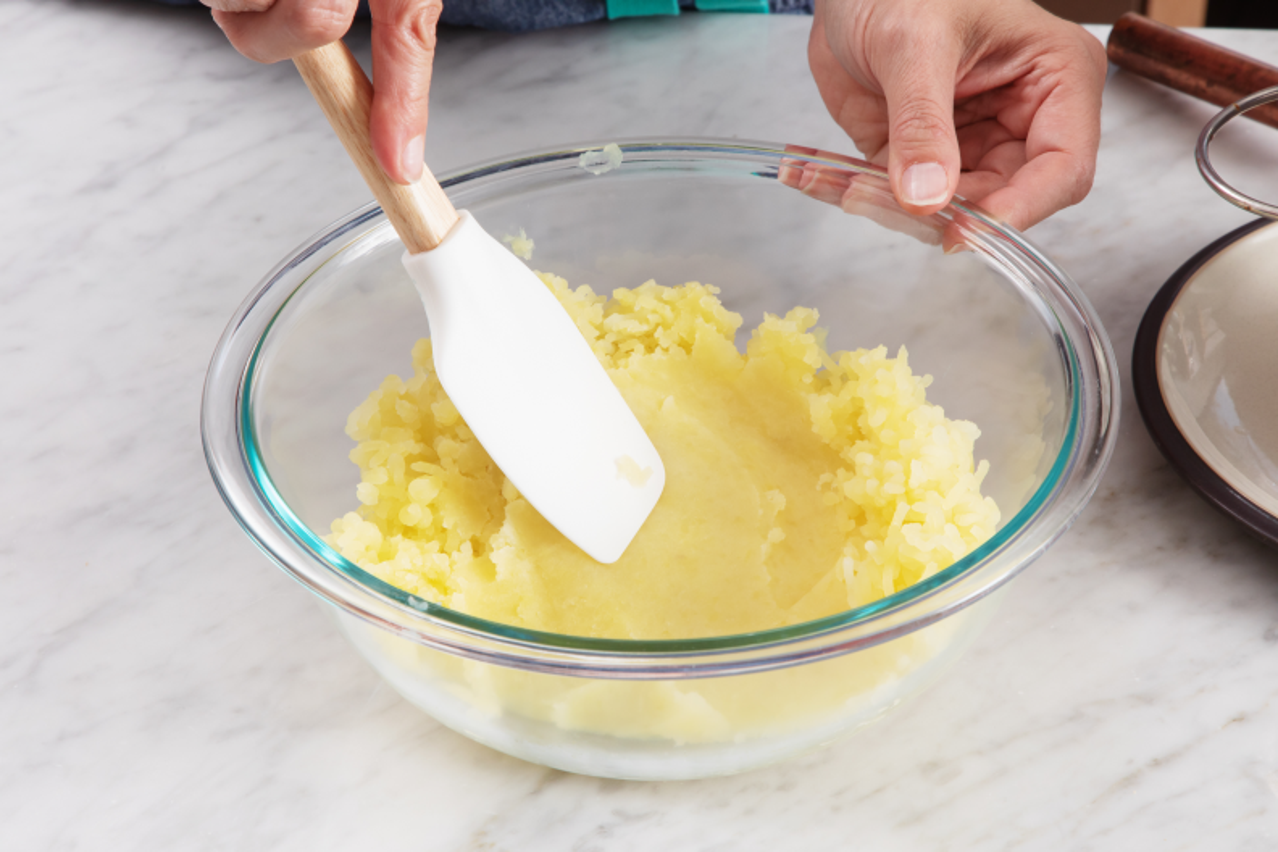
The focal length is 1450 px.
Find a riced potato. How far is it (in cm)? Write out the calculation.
Position in the image: (730, 497)
Edges: (333, 526), (981, 463)
Size in the image = sqrt((981 - 333)^2 + (526 - 463)^2) = 651 px
Real size: about 19.8 cm
Distance from the camera = focal length * real size / size in the image = 1450 * 19.8 / 651 = 44.1 cm
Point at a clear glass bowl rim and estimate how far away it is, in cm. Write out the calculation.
Position in the image: (654, 654)
Edges: (215, 473), (1106, 460)
Size in the image = sqrt((1106 - 215)^2 + (473 - 460)^2) = 891 px
Real size: about 22.4 cm
Distance from the camera = focal length * real size / size in the image = 1450 * 22.4 / 891 = 36.5 cm
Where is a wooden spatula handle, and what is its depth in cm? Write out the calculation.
Position in the image: (352, 129)
Edges: (312, 50), (436, 244)
Size in the image = sqrt((436 - 312)^2 + (244 - 50)^2) = 230 px
Real size: about 6.2 cm
Distance from the camera = focal length * real size / size in the image = 1450 * 6.2 / 230 = 39.1 cm
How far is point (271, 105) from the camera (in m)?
0.672
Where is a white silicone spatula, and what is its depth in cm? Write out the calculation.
Position in the image: (507, 347)
Edges: (313, 52), (628, 541)
Size in the image = sqrt((628 - 313)^2 + (541 - 52)^2) = 582 px
Real size: about 17.0 cm
Distance from the camera = focal length * real size / size in the image = 1450 * 17.0 / 582 = 42.4 cm
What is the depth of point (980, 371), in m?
0.463
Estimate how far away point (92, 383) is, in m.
0.535
